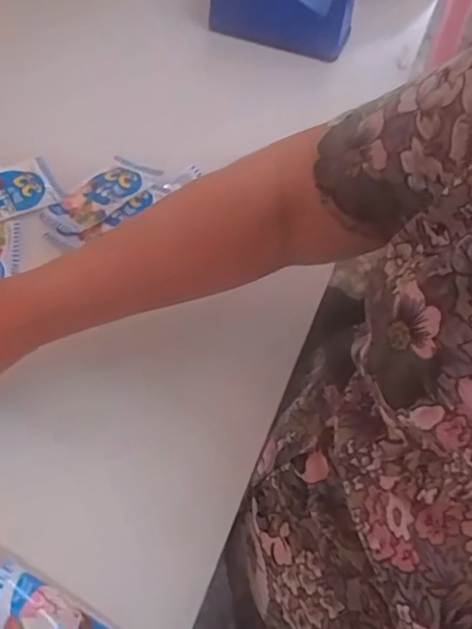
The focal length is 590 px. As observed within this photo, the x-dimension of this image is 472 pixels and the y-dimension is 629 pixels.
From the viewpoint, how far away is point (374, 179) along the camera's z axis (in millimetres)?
313

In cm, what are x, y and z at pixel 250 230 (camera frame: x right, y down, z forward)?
(0.8, -5.1, 36.3)

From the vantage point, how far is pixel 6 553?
1.154ft

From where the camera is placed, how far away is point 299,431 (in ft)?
1.21

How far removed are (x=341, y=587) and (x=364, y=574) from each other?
15 millimetres

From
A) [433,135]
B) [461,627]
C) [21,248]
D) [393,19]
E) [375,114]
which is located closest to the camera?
[461,627]

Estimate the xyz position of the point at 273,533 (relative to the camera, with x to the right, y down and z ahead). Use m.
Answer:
(0.022, 0.133, 0.356)

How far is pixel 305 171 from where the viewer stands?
350 mm

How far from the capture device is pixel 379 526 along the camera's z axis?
0.27 meters

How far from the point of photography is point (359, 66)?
0.77 metres

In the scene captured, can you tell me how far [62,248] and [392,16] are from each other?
0.52m

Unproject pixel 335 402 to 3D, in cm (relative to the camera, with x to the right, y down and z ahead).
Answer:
(6.0, 5.5, 36.8)

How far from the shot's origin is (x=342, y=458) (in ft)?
0.99

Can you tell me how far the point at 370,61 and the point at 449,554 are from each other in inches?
26.80

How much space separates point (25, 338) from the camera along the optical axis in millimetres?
345

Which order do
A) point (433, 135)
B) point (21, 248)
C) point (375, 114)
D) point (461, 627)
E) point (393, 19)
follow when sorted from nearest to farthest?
1. point (461, 627)
2. point (433, 135)
3. point (375, 114)
4. point (21, 248)
5. point (393, 19)

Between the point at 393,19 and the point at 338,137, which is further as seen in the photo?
the point at 393,19

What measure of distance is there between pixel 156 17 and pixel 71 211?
0.36m

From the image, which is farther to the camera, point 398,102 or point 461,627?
point 398,102

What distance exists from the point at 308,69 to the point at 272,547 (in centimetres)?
60.3

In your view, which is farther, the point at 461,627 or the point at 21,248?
the point at 21,248

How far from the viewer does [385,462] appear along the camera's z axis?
0.919 ft

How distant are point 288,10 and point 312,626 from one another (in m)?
0.58
